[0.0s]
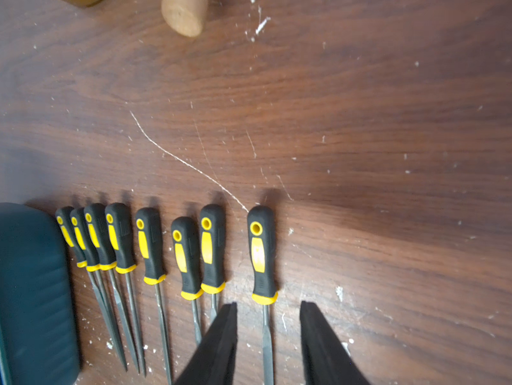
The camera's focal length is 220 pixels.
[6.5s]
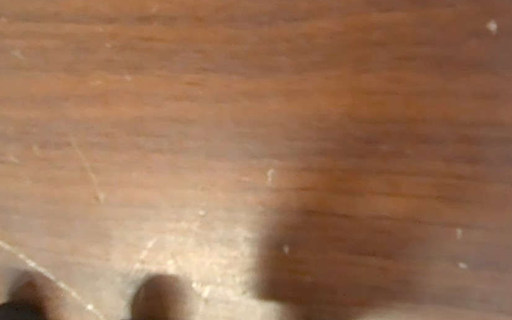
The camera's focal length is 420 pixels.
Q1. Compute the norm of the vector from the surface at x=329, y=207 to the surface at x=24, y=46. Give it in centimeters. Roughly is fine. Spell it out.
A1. eight centimetres

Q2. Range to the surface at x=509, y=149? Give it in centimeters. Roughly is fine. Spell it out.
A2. eight centimetres

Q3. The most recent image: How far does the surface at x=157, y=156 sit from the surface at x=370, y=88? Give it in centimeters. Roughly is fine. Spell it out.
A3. five centimetres

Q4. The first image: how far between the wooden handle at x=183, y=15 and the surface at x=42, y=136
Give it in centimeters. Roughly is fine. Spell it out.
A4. twenty-four centimetres

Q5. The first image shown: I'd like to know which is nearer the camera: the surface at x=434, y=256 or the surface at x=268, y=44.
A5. the surface at x=434, y=256

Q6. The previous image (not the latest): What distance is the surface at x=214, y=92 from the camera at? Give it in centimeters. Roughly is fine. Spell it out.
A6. fifteen centimetres

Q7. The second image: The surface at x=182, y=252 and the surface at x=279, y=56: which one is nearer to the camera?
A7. the surface at x=279, y=56

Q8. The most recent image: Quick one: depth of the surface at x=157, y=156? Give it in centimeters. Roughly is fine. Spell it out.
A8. ten centimetres

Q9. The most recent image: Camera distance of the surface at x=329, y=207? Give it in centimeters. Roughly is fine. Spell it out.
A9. ten centimetres

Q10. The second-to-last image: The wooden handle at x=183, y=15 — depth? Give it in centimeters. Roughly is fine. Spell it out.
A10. twelve centimetres

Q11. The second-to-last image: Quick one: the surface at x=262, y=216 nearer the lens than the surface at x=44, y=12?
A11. yes

